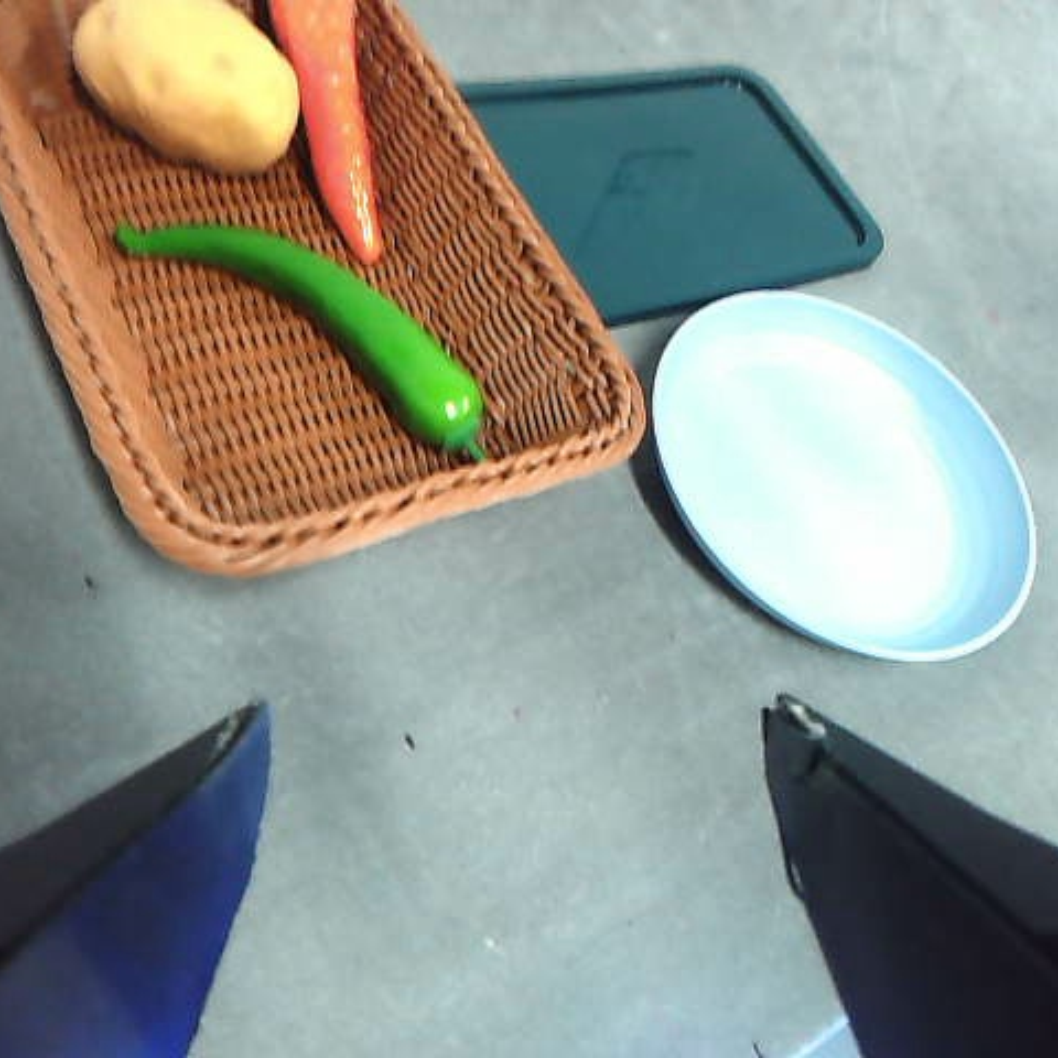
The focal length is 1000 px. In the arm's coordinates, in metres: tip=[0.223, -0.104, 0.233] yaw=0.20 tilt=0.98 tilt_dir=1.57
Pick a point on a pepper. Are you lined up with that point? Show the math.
Pepper: at (318, 305)
Where the gripper would land if it went straight down: (315, 1032)
Gap right in the picture ≈ -0.032 m
Gap up in the picture ≈ 0.249 m
Picture right, in the arm's axes = (cos(yaw), sin(yaw)) = (cos(0.20), sin(0.20)) = (0.980, 0.199)
Picture up, in the arm's axes = (-sin(yaw), cos(yaw)) = (-0.199, 0.980)
Move = gap right * picture right + gap up * picture up = -0.032 * (0.980, 0.199) + 0.249 * (-0.199, 0.980) = (-0.081, 0.238) m
New position = tip + move = (0.223, -0.104) + (-0.081, 0.238) = (0.142, 0.134) m
Distance to move = sqrt((-0.081)^2 + 0.238^2) = 0.251 m
Lined up (within 0.02 m)? 0.251 >= 0.02, so no
